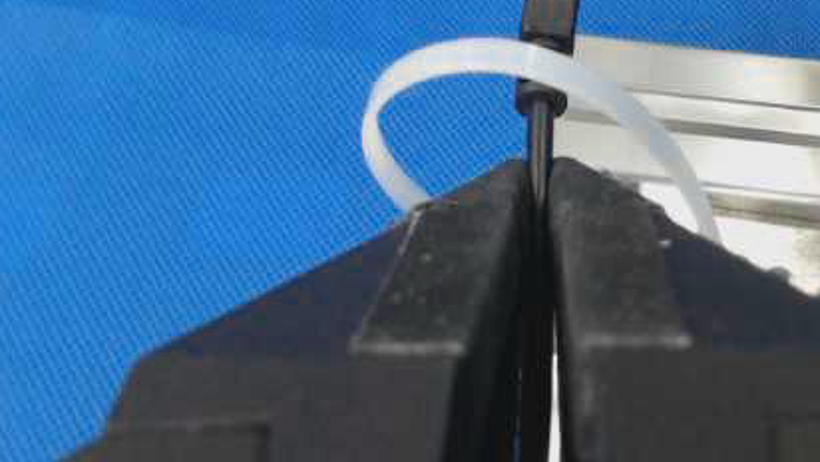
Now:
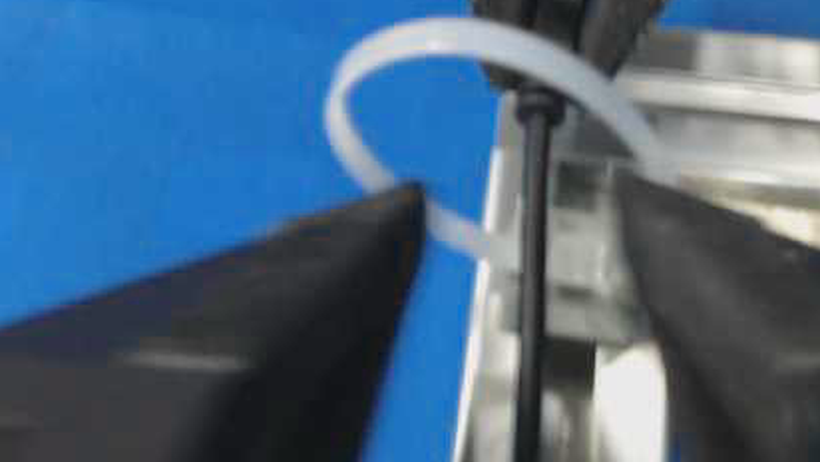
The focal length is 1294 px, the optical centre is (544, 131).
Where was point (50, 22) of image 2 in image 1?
[81, 41]
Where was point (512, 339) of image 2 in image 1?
hidden
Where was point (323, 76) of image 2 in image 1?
[350, 94]
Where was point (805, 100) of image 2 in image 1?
out of view
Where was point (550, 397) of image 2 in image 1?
hidden
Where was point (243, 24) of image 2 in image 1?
[271, 43]
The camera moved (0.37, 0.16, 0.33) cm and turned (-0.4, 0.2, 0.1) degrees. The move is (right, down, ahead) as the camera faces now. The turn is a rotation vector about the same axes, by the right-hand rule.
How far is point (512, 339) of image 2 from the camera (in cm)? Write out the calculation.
In image 1: hidden, so can't triangulate
Depth by eye ≈ 17.8 cm
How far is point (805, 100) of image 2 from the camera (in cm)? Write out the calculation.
In image 1: out of view, so can't triangulate
Depth by eye ≈ 20.0 cm
